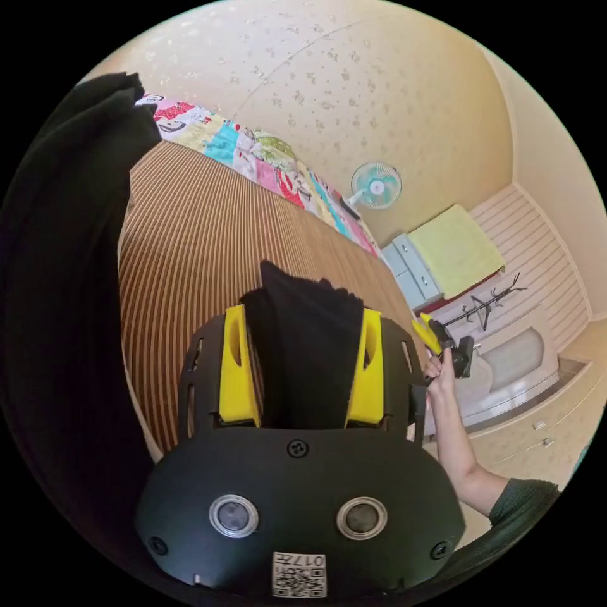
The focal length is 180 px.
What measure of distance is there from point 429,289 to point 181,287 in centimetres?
223.2

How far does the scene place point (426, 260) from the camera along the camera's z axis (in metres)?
1.88

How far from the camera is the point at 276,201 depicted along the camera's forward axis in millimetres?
564

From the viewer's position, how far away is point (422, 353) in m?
0.82

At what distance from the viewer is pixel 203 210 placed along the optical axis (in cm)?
31.5

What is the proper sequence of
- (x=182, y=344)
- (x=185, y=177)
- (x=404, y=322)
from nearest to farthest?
(x=182, y=344) < (x=185, y=177) < (x=404, y=322)

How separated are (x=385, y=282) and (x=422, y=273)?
1.31 metres

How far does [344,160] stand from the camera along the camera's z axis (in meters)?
1.15

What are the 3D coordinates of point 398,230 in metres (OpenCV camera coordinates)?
(1.228, -1.037, 2.030)

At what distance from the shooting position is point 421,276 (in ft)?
6.04

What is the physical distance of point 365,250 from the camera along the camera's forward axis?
102.1 cm

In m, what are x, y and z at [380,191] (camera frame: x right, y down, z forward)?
(0.585, -0.907, 1.133)

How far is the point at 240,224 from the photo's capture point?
1.258 ft

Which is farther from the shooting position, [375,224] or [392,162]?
[375,224]

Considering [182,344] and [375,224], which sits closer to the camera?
[182,344]

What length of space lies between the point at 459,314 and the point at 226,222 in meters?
2.59

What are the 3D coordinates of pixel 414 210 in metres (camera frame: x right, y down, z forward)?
(1.327, -1.204, 1.734)

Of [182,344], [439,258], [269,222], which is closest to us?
[182,344]

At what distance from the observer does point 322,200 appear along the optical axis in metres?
0.95

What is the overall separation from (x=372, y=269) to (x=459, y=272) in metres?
1.62

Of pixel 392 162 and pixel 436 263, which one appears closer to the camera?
pixel 392 162

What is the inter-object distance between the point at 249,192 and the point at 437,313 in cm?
255.1

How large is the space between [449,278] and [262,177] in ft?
7.12
